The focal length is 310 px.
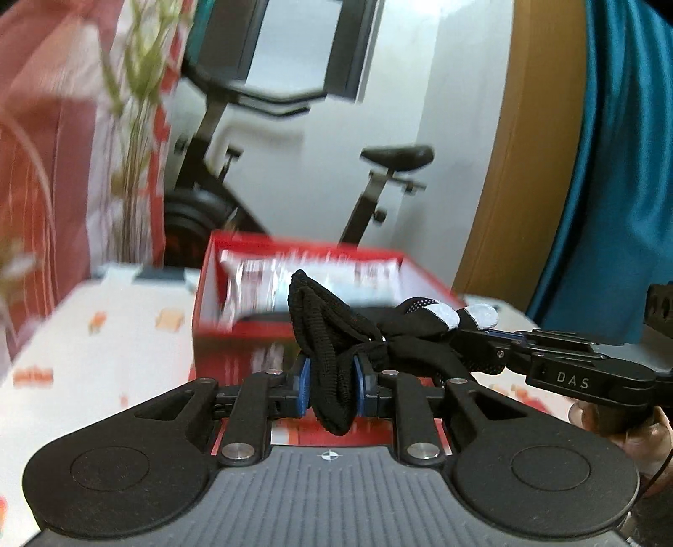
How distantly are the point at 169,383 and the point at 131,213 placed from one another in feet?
1.598

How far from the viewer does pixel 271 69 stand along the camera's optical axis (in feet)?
3.668

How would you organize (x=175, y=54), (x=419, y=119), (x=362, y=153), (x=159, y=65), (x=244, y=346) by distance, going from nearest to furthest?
(x=244, y=346) → (x=159, y=65) → (x=175, y=54) → (x=362, y=153) → (x=419, y=119)

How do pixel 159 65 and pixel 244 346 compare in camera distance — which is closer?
pixel 244 346

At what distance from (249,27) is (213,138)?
57.9cm

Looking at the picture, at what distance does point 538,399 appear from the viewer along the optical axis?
0.403 meters

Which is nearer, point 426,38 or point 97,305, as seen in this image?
point 97,305

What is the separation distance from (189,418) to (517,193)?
92.0cm

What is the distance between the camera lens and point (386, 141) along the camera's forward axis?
4.002 feet

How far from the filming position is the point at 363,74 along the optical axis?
1.106 metres

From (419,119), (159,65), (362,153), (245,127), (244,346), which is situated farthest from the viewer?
(419,119)

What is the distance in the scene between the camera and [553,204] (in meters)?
0.782

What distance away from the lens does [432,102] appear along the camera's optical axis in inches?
43.43

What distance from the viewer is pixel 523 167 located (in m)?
0.714

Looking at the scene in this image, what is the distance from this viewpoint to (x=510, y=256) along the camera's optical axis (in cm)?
83.1

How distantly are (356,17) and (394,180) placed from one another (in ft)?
2.923

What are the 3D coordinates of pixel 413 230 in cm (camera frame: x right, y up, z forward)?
(32.8, 21.2, 122.2)

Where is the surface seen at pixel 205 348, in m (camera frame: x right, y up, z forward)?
(-0.098, -0.050, 0.230)

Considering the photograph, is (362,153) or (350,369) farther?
(362,153)

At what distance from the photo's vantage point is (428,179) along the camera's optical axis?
1132mm

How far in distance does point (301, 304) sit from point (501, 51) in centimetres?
103.0

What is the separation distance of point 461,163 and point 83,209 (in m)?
1.034

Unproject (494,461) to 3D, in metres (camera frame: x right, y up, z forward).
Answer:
(0.034, -0.037, 0.051)
